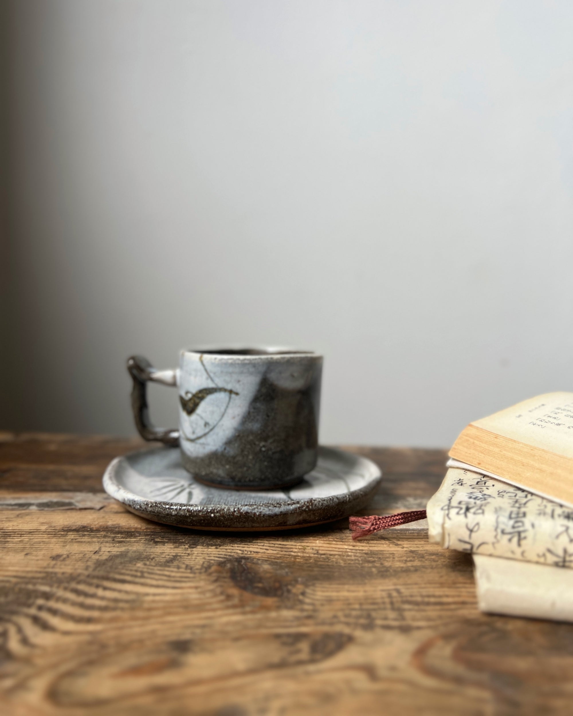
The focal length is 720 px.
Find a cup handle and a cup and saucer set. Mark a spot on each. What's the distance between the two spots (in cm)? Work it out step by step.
Cup handle: pixel (141, 399), depth: about 45.2 cm
Cup and saucer set: pixel (238, 447), depth: about 38.6 cm
Difference in the image plane: about 6.9 cm
Depth difference = 45.2 - 38.6 = 6.6 cm
Total distance = sqrt(difference in the image plane^2 + depth difference^2) = sqrt(6.9^2 + 6.6^2) = 9.5 cm
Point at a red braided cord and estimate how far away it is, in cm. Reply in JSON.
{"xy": [382, 522], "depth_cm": 35.4}
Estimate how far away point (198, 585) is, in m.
0.31
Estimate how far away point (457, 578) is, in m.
0.32
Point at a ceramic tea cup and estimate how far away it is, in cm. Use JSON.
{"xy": [239, 414], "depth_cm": 38.5}
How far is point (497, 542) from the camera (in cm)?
30.8
